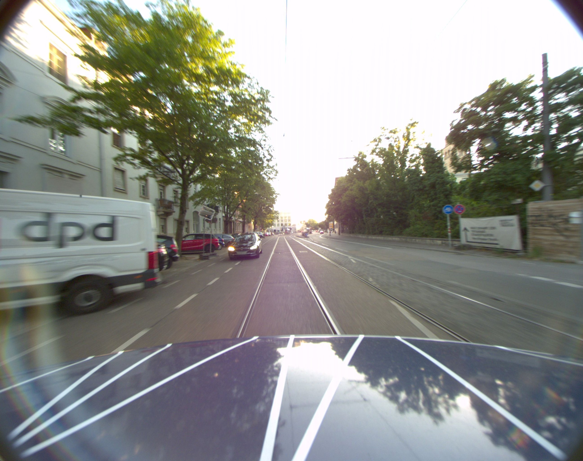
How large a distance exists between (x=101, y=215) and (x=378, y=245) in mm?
21155

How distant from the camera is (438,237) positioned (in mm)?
17693

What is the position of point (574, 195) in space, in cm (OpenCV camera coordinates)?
(1411, -184, 1026)

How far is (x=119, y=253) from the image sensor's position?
15.3ft

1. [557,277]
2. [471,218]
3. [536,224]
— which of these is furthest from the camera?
[471,218]

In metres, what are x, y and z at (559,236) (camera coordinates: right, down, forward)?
(11.07, 0.16, 8.50)

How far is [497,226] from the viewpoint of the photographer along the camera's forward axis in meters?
10.9

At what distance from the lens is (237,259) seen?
43.8 feet

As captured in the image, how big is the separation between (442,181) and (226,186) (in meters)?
19.8

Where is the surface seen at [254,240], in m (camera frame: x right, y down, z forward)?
(-2.66, 0.56, 14.05)

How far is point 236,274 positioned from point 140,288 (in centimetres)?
381

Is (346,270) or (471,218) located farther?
(471,218)

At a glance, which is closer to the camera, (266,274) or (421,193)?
(266,274)

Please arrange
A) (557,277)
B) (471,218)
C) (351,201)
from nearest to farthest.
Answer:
(557,277) < (471,218) < (351,201)

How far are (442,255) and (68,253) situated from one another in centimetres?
1623

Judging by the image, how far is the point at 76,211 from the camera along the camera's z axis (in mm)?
4315

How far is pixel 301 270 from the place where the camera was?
8534 mm

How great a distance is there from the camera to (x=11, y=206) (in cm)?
382

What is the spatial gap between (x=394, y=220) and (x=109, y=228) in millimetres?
25335

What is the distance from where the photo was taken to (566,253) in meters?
8.28

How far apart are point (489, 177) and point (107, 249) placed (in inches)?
667

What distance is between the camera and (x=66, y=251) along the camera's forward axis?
13.7 feet

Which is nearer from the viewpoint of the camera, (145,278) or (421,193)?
(145,278)
